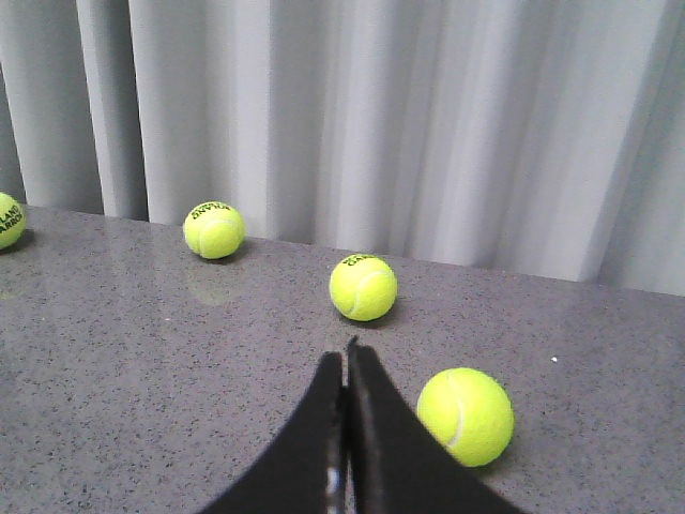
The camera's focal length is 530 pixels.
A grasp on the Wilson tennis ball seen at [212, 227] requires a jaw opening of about 6.8 centimetres.
